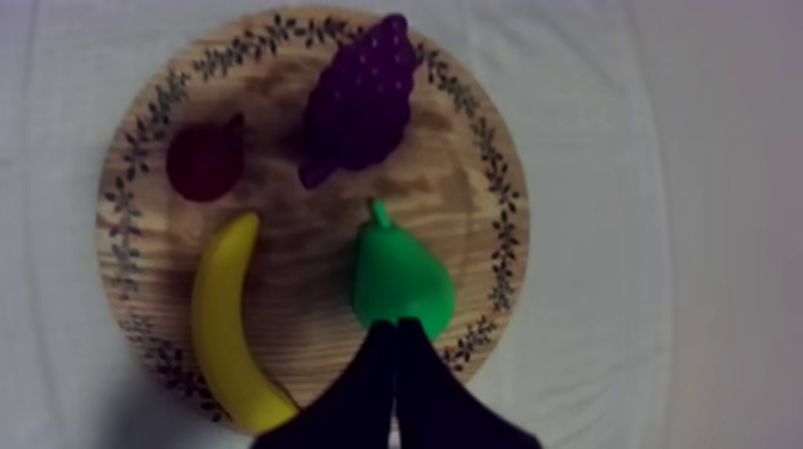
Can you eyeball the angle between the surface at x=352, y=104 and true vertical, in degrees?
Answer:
80°.
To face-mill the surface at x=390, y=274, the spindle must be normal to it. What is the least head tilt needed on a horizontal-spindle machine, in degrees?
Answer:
52°.
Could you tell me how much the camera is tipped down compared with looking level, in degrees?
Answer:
69°.
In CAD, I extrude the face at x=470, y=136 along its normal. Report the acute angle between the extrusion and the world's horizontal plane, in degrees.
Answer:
82°.
